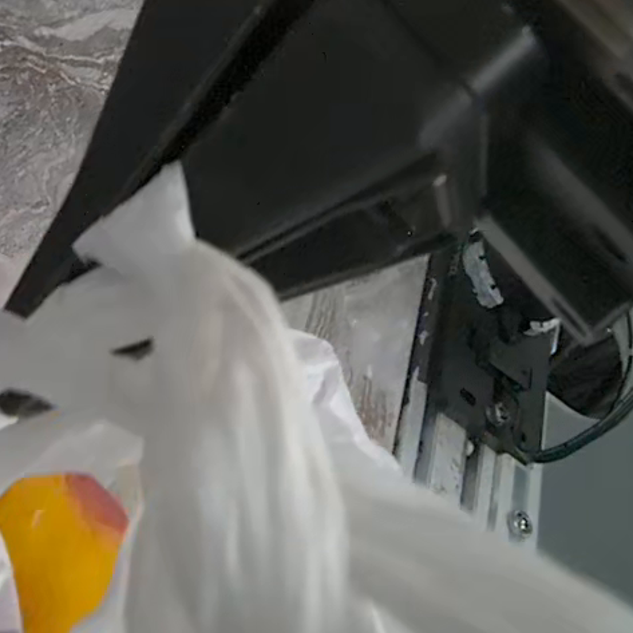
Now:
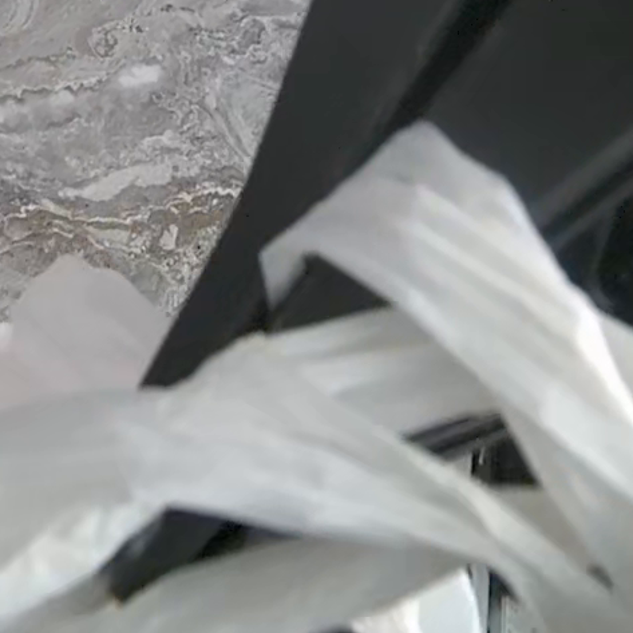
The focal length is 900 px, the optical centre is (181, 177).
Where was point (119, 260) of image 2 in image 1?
[89, 95]
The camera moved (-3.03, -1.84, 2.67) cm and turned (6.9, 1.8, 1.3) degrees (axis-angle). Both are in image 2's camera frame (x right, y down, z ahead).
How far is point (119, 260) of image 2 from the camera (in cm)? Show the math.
In image 1: (89, 95)
Lens distortion: small
Corrected for the turn = (89, 95) rotated by (-6.9, -1.8, -1.3) degrees = (60, 206)
Parallax in x = 60 − 119 = -59 px
Pixels from centre = 60 − 181 = -121 px
Depth = (focal length × move right − pixels from centre × move ahead) / parallax = (900 × (-3.03) − (-121) × 2.67) / (-59) = (-2727 − (-323.07)) / (-59) = -2403.93 / (-59) = 40.7 cm
